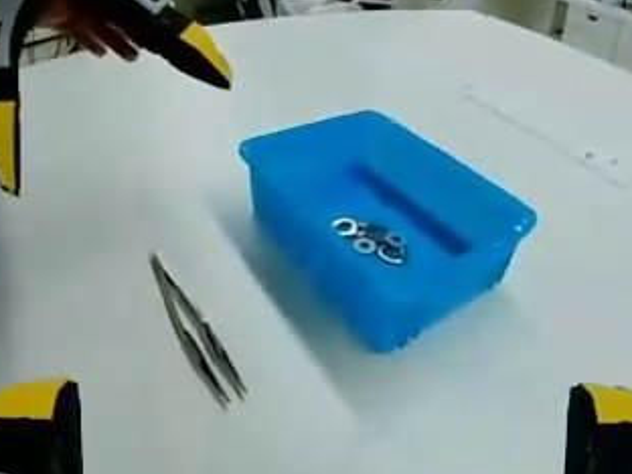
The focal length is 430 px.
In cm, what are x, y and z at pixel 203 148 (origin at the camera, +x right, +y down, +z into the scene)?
(-10.5, -8.0, 38.3)

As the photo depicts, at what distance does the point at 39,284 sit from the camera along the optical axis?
0.24 m

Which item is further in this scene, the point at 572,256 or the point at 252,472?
the point at 572,256

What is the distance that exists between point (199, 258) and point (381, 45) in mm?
555

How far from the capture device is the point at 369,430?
0.615 feet

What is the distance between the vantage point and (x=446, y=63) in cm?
61.7

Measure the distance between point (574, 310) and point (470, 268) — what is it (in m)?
0.10

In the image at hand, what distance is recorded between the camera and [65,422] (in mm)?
88

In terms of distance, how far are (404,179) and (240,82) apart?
0.30 meters

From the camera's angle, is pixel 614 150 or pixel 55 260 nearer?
pixel 55 260

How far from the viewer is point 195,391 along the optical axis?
0.20m

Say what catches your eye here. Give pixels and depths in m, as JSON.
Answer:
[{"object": "tweezers", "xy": [199, 333], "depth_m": 0.228}, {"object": "container", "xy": [412, 302], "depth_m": 0.188}]

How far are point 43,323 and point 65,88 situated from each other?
0.44 m

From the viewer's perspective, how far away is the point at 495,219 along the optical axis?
257 mm

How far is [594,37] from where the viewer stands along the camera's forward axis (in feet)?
6.42

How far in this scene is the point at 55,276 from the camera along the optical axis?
0.823ft

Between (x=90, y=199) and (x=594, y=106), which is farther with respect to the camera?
(x=594, y=106)

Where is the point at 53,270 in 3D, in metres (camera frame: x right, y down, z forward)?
(-0.180, 0.027, 0.255)
